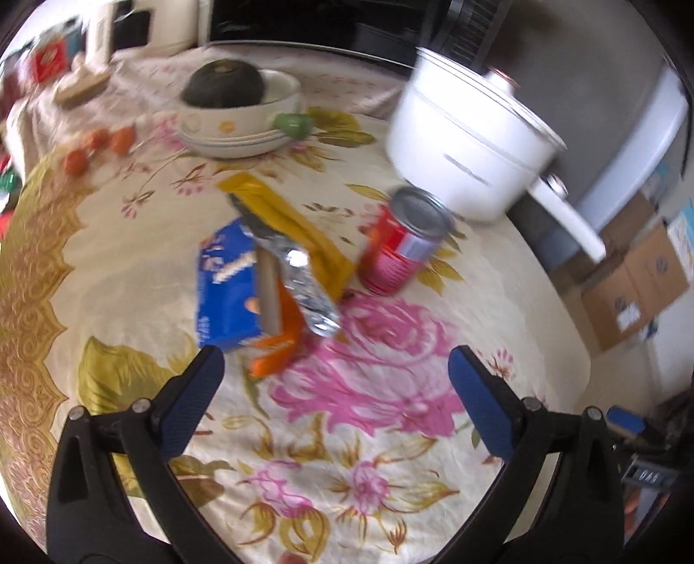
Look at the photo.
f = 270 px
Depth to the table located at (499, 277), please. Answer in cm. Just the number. 28.7
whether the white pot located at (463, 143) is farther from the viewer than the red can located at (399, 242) yes
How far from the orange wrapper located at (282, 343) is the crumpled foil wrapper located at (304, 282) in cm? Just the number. 4.5
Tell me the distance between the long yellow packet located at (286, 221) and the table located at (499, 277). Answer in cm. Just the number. 26.5
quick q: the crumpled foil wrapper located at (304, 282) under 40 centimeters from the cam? yes
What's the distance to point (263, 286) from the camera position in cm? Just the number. 15.5
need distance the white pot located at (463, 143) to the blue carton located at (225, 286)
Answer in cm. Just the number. 26.9
